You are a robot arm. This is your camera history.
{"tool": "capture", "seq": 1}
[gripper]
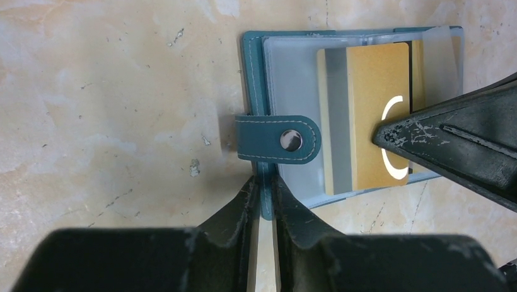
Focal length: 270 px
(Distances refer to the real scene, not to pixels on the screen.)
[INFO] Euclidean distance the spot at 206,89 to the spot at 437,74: 0.151 m
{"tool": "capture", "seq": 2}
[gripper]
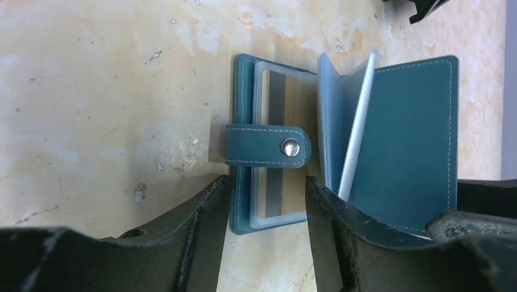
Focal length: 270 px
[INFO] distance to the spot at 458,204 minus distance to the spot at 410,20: -0.064 m
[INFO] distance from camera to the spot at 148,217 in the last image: 0.131 m
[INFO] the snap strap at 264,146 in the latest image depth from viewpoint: 0.140 m
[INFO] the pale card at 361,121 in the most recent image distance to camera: 0.164 m
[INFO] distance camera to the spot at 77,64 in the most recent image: 0.113 m
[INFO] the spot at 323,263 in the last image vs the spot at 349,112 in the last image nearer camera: the spot at 323,263 in the last image
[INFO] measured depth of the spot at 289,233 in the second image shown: 0.182 m
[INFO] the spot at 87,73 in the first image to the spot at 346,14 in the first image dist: 0.142 m
